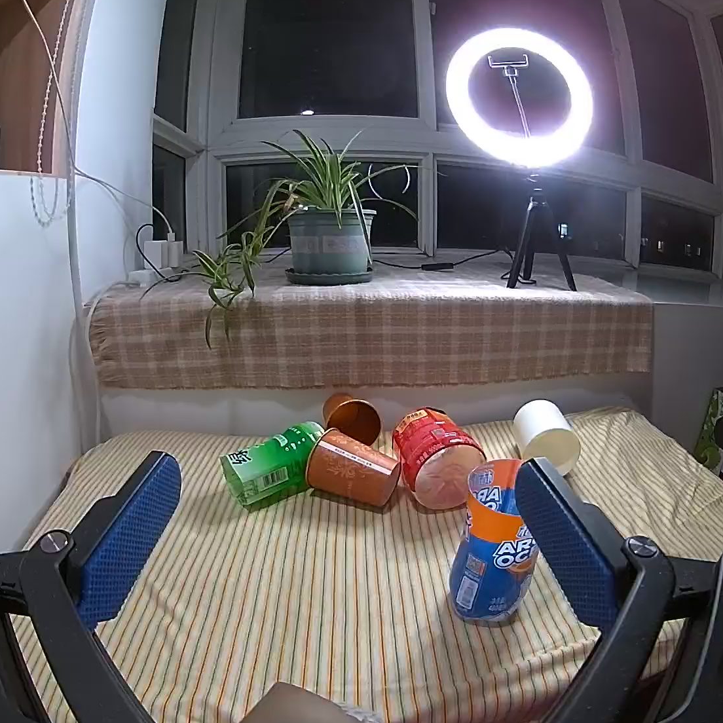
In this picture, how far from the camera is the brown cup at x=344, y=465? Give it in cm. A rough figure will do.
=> 39 cm.
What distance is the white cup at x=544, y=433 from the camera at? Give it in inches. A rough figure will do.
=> 16 in.
